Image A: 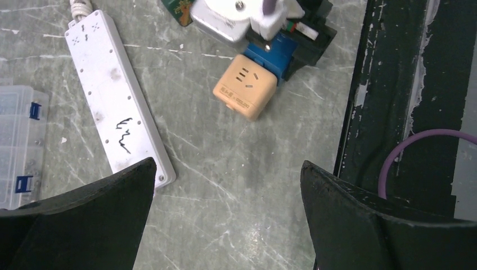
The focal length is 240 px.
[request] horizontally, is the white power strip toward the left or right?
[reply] left
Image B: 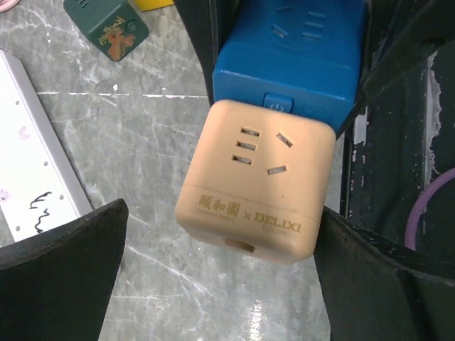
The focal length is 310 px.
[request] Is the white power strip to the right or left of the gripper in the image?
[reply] left
